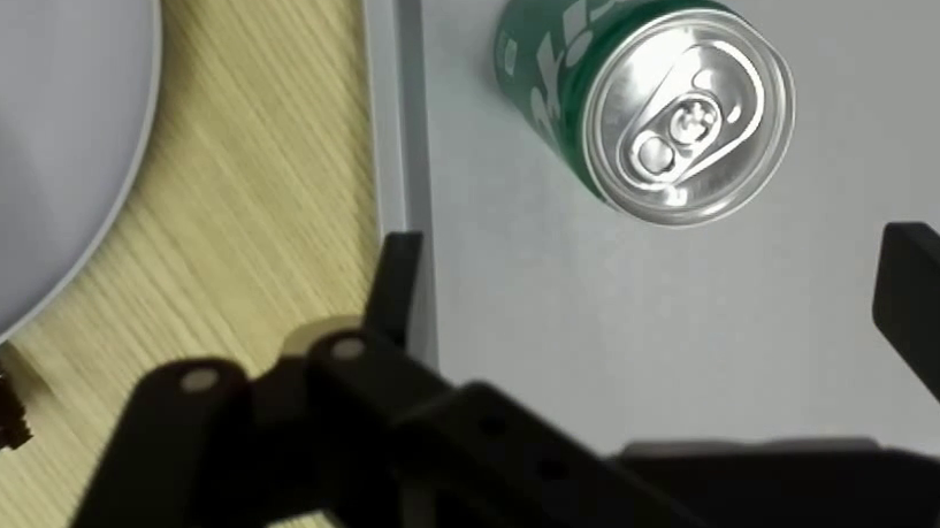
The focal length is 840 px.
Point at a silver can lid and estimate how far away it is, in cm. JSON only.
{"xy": [688, 116], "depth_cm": 19.6}
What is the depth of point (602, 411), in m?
0.348
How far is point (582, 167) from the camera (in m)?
0.201
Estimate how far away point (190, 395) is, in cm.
10.5
